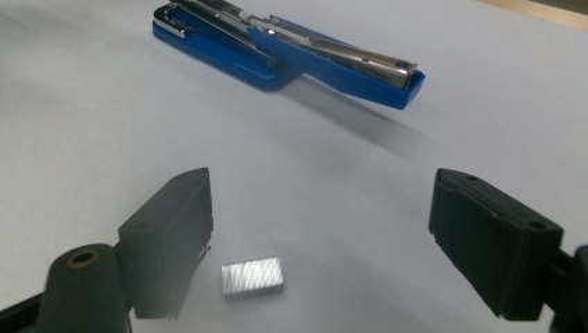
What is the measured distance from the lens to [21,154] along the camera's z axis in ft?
0.544

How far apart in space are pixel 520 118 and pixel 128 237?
232 millimetres

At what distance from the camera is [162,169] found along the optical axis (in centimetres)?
16.2

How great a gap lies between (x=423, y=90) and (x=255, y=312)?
180 mm

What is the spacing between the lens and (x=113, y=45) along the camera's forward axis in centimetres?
23.7

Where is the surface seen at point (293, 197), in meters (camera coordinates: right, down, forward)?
(0.000, 0.016, 0.154)

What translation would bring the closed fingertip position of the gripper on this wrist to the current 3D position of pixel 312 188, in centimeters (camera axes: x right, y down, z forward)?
(0.1, 0.5, 4.5)

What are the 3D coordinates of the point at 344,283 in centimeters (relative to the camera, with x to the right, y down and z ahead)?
(2.2, 5.0, 12.7)

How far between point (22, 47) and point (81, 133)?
12.2 cm

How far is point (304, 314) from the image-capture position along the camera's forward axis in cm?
11.9

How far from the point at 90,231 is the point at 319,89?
0.156m

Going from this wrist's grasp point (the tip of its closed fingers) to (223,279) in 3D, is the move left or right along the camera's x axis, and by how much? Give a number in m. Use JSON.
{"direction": "left", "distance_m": 0.037}

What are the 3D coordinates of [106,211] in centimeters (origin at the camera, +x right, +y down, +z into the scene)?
(-9.1, 2.2, 14.5)

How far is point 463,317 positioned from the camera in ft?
0.393

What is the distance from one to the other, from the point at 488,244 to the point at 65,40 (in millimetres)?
307

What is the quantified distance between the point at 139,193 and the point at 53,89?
11.7 cm

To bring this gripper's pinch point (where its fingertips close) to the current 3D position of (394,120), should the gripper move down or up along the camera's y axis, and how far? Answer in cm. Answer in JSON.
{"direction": "up", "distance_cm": 3.6}

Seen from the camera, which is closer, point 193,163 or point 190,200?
point 190,200

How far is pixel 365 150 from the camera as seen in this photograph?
17.5 centimetres

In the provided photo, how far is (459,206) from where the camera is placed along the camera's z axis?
7.5 centimetres

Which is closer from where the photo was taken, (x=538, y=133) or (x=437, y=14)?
(x=538, y=133)

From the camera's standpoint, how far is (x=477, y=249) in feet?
0.235

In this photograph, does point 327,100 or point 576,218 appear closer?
point 576,218

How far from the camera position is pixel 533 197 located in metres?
0.157

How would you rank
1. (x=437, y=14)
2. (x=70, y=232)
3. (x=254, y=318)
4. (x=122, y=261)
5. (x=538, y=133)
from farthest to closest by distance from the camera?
(x=437, y=14), (x=538, y=133), (x=70, y=232), (x=254, y=318), (x=122, y=261)

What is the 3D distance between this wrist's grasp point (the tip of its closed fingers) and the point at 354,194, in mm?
49

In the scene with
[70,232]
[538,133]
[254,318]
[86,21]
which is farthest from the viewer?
[86,21]
